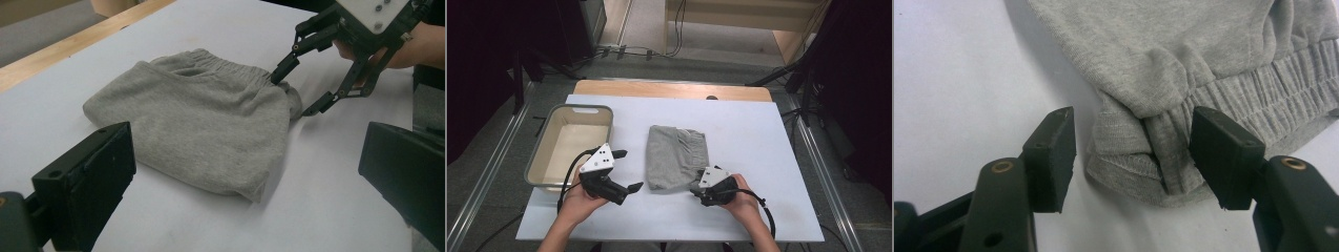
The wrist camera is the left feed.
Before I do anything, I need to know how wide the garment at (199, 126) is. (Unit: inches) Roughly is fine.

About 8 in

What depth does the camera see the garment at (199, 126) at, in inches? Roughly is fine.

About 10 in

